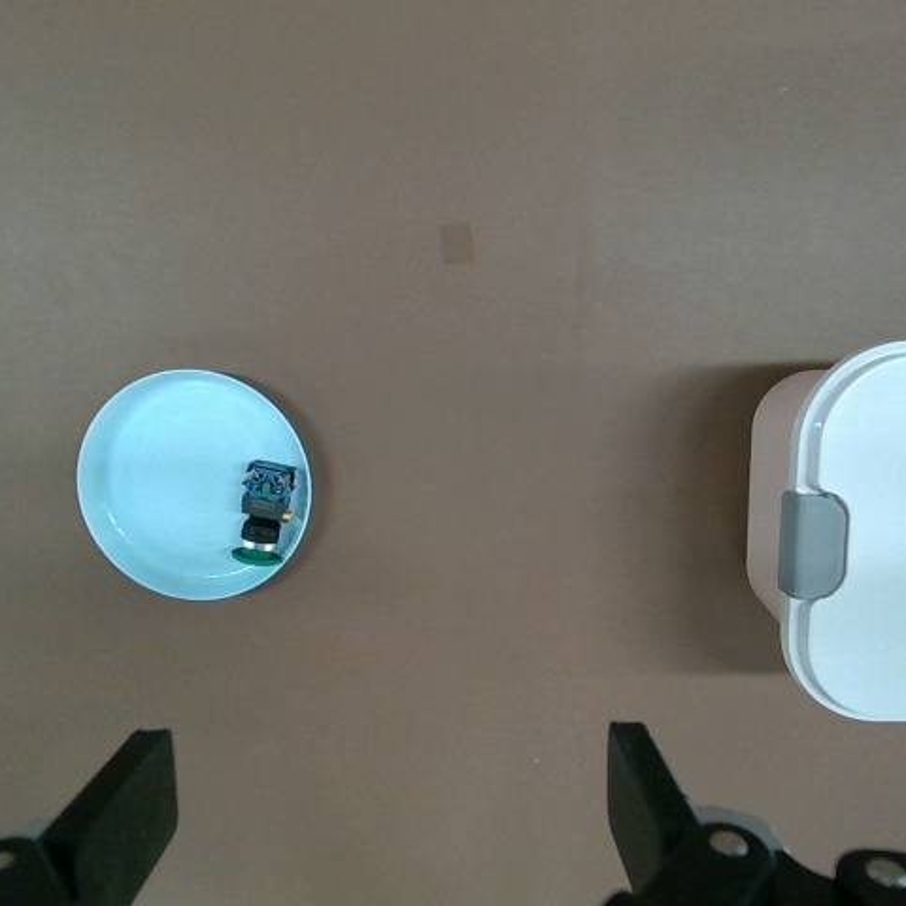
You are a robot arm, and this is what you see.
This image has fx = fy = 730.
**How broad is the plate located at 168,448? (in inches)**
approximately 7.1 in

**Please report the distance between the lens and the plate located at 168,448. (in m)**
approximately 0.580 m

